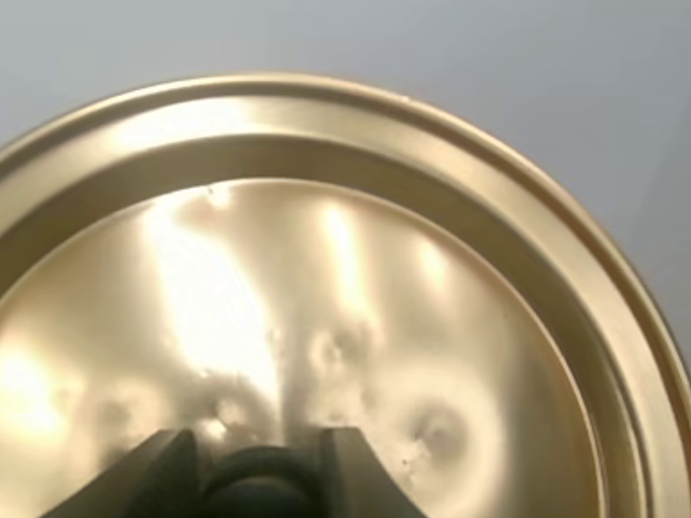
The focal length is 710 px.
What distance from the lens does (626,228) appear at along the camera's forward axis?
51.3cm

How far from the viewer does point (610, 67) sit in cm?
47.4

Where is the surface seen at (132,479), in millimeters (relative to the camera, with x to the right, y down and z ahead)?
(-31, 32, 101)

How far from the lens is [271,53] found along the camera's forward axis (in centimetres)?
39.7

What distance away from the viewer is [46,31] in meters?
0.36

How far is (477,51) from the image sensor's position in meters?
0.44

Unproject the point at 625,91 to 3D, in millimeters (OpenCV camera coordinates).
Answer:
(190, -114, 483)

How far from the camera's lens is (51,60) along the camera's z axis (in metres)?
0.36

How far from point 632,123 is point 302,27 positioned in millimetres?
244

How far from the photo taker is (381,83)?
0.42 m

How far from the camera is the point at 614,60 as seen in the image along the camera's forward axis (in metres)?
0.47

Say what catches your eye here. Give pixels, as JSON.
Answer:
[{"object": "shiny gold metal lid", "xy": [473, 318]}]
